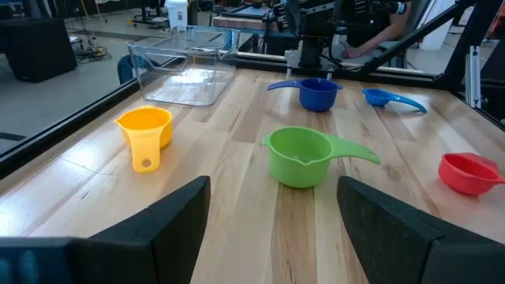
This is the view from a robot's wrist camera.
### If we want the gripper farther from the yellow cup near (144, 122), do we nudge it right or left?
right

### With the yellow cup near (144, 122) as the reference, is the green cup near (304, 148) to its left or right in the image?
right

